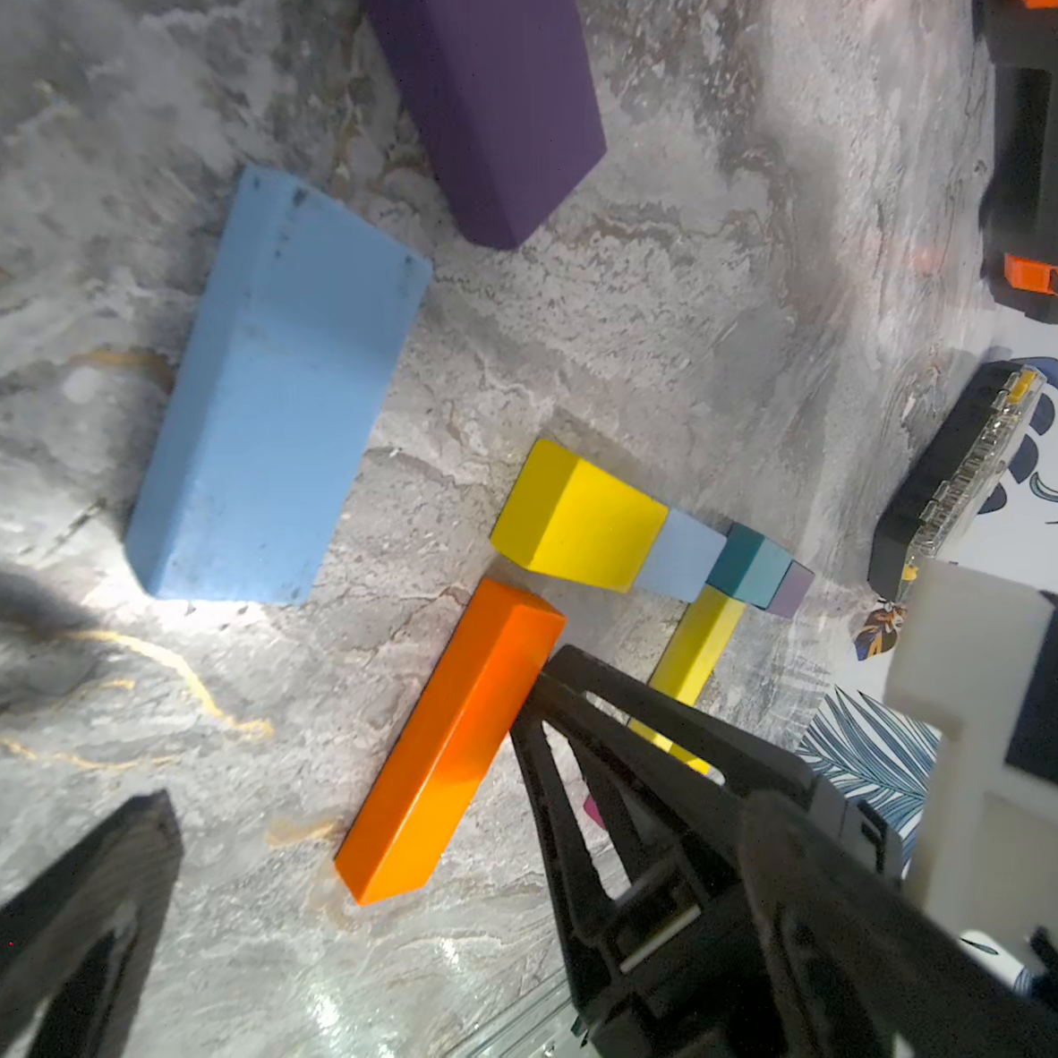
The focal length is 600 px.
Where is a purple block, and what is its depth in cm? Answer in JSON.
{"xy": [486, 105], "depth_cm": 9.4}
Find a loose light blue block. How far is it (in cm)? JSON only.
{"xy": [273, 394], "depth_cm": 9.0}
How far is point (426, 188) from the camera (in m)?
0.110
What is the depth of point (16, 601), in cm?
9.1
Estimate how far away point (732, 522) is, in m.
0.274
